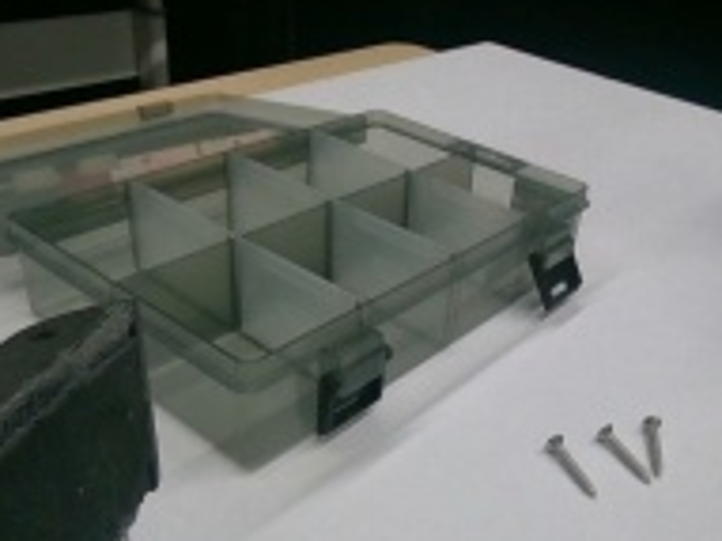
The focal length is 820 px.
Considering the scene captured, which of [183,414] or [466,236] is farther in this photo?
[466,236]

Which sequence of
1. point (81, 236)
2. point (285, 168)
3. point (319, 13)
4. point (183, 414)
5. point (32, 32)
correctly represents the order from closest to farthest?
point (183, 414) → point (81, 236) → point (285, 168) → point (319, 13) → point (32, 32)

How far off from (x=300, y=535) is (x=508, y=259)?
0.456 feet

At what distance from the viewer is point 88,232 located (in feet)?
1.096

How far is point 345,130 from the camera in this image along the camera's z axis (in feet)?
1.378

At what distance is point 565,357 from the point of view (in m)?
0.317

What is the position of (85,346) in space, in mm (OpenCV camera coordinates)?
(-23, 6, 73)

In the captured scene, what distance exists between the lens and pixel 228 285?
0.308 meters

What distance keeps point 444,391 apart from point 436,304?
32mm

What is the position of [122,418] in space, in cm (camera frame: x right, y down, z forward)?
(-2.1, 1.3, 7.8)

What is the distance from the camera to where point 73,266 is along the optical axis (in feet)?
0.927

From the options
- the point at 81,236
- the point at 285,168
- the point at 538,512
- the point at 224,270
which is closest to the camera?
the point at 538,512

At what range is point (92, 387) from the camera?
72 mm

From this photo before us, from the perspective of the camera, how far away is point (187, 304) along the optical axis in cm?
29.6

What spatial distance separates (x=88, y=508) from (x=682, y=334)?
30.6cm

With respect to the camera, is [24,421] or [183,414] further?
[183,414]

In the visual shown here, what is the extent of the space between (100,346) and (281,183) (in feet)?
0.918

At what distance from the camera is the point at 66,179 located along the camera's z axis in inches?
16.47

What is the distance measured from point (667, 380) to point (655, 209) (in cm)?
16.8

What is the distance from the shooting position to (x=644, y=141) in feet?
1.761

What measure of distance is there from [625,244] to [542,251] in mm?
99

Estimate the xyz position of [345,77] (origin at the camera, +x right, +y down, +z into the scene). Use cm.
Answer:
(-0.9, -14.2, 61.3)
